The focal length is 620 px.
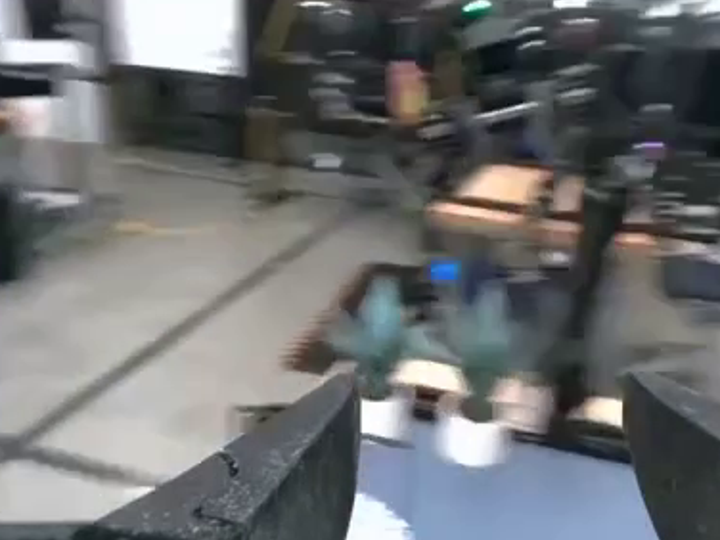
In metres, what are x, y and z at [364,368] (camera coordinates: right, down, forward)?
(0.010, 0.148, 0.928)

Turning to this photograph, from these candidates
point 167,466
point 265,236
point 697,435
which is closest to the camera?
point 697,435

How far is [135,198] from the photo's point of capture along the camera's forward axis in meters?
4.68

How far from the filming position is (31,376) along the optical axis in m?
2.44

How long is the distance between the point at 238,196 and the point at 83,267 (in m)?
1.65

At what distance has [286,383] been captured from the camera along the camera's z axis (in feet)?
8.20

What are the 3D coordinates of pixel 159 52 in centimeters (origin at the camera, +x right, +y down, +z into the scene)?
(-128.7, -141.6, 427.6)

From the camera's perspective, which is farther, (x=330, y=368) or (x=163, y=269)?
(x=163, y=269)

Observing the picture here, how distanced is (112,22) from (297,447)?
4.72m

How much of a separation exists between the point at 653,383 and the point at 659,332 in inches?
130.27

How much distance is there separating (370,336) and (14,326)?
2426 millimetres

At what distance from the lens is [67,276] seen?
3.36m

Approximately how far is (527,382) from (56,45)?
3567 mm

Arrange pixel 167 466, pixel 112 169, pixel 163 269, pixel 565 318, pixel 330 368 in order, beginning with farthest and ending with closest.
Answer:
pixel 112 169 > pixel 163 269 > pixel 330 368 > pixel 167 466 > pixel 565 318

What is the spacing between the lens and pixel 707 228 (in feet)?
7.77

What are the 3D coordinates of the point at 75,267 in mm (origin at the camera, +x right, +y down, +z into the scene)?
(-1501, -10, 3505)

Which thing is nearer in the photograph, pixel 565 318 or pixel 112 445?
pixel 565 318

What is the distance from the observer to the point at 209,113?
5.08 m

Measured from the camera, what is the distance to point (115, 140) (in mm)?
5304

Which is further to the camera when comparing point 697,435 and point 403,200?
point 403,200

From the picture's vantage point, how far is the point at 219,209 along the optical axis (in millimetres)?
4633

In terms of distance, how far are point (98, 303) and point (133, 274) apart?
0.38m

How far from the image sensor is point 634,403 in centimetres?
9.6
